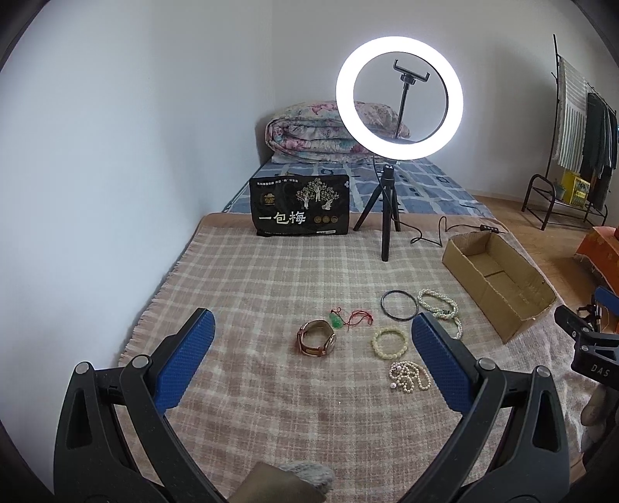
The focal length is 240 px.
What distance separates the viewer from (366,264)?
19.33 inches

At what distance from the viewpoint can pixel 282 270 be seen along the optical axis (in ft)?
1.579

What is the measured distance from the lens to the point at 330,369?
301mm

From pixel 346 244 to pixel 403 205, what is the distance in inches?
13.25

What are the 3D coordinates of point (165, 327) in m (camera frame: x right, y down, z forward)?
(-0.256, 0.146, 0.343)

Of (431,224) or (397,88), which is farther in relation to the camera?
(397,88)

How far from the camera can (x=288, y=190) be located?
543 millimetres

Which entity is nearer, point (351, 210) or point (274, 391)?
point (274, 391)

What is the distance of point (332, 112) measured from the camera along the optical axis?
40.47 inches

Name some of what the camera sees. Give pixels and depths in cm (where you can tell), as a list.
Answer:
- tripod [387, 217]: 49.7 cm
- pearl necklace [410, 375]
- brown-strap watch [316, 339]: 34.7 cm
- plaid blanket [271, 279]: 45.9 cm
- black printed bag [300, 205]: 55.5 cm
- cream bead bracelet [390, 343]

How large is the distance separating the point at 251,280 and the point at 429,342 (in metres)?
0.405

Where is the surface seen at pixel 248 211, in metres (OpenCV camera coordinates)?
(-0.198, -0.106, 0.742)

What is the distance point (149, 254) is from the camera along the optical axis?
412 mm

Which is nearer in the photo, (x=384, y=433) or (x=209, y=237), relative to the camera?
(x=384, y=433)

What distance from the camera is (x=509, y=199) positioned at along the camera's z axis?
1629 millimetres

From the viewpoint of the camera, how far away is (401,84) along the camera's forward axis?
128.8cm

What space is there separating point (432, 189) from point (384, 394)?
885 millimetres

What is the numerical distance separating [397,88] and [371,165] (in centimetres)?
73.6
